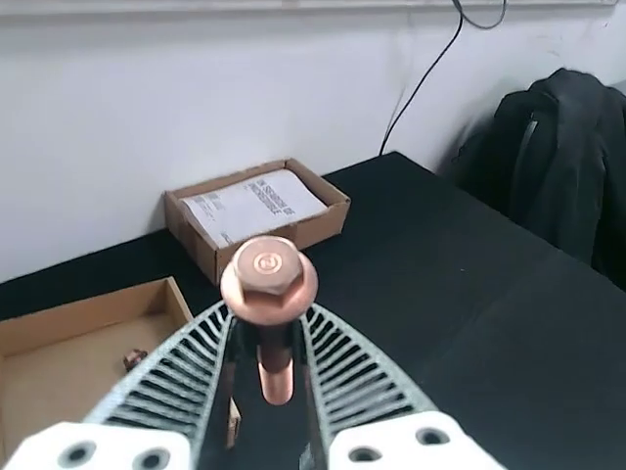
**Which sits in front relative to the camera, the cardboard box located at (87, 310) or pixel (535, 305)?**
the cardboard box located at (87, 310)

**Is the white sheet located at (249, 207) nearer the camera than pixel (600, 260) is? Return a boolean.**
true

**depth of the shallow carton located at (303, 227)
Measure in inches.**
about 21.2 in

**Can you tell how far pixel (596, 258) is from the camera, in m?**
about 0.865 m

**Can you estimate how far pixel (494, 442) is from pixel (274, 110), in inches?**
about 16.8 in

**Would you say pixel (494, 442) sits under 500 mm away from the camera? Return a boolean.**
true

